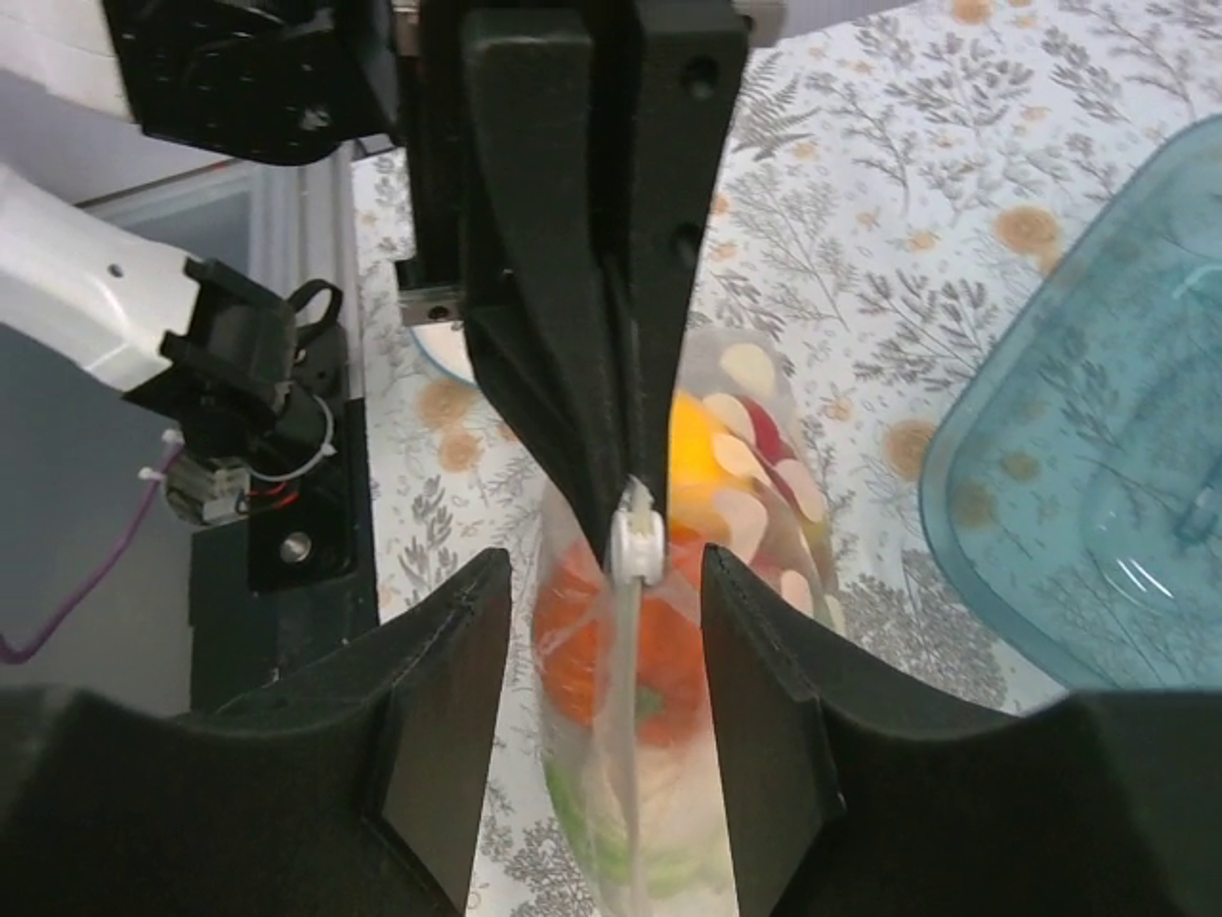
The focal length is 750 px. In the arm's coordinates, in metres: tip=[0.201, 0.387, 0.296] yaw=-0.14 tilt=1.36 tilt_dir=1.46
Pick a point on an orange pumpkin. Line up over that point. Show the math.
Orange pumpkin: at (673, 696)
Where the gripper would land: (623, 602)
Error right in the image ~ 0.007 m
Error up in the image ~ -0.013 m
Image right, in the arm's axes = (cos(yaw), sin(yaw)) = (cos(-0.14), sin(-0.14)) = (0.990, -0.140)
Image up, in the arm's axes = (-sin(yaw), cos(yaw)) = (0.140, 0.990)
Move = error right * image right + error up * image up = 0.007 * (0.990, -0.140) + (-0.013) * (0.140, 0.990) = (0.005, -0.014) m
Target = tip + move = (0.201, 0.387) + (0.005, -0.014) = (0.206, 0.373) m
Length of the move = sqrt(0.005**2 + (-0.014)**2) = 0.015 m
Lined up to begin with (within 0.02 m)? 0.015 < 0.02, so yes
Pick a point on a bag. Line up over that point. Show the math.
Bag: at (659, 782)
Where the gripper would land: (623, 602)
Error right in the image ~ 0.002 m
Error up in the image ~ -0.034 m
Image right, in the arm's axes = (cos(yaw), sin(yaw)) = (cos(-0.14), sin(-0.14)) = (0.990, -0.140)
Image up, in the arm's axes = (-sin(yaw), cos(yaw)) = (0.140, 0.990)
Move = error right * image right + error up * image up = 0.002 * (0.990, -0.140) + (-0.034) * (0.140, 0.990) = (-0.003, -0.034) m
Target = tip + move = (0.201, 0.387) + (-0.003, -0.034) = (0.198, 0.353) m
Length of the move = sqrt((-0.003)**2 + (-0.034)**2) = 0.034 m
Lined up to begin with (within 0.02 m)? 0.034 >= 0.02, so no
